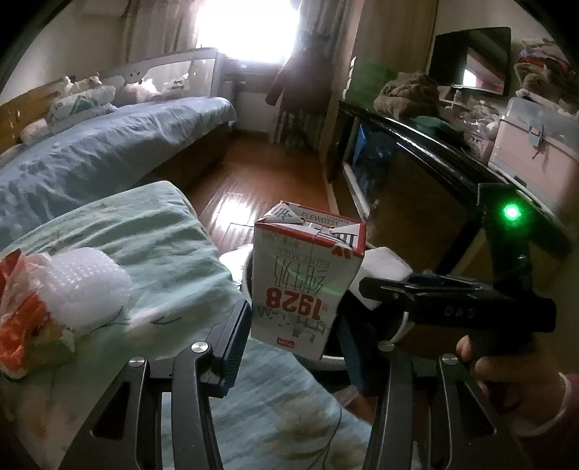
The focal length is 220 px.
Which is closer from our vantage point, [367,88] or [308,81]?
[367,88]

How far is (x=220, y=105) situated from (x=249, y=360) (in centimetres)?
147.3

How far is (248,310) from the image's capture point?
107mm

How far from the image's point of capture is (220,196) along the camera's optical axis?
3.918 feet

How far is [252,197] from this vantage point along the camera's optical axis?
1.236 m

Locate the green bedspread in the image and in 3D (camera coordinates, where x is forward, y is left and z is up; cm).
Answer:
[163, 231], at (24.6, 15.8, 1.6)

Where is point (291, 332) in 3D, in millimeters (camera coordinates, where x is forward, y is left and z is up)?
(111, 0, -46)

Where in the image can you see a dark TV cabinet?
(415, 173)

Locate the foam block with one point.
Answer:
(385, 265)

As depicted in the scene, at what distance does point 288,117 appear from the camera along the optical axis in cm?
173.8

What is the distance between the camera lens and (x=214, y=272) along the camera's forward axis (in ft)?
0.724

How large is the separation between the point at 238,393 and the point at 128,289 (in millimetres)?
143

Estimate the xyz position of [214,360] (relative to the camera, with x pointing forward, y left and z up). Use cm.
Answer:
(6.9, 2.7, -4.1)

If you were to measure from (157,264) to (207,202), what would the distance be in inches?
39.87

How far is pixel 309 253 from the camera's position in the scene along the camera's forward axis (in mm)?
88

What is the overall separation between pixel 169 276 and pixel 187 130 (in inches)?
37.59

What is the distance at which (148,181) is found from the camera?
71.0 cm

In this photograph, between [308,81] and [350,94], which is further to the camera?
[308,81]

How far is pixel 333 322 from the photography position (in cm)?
10.1
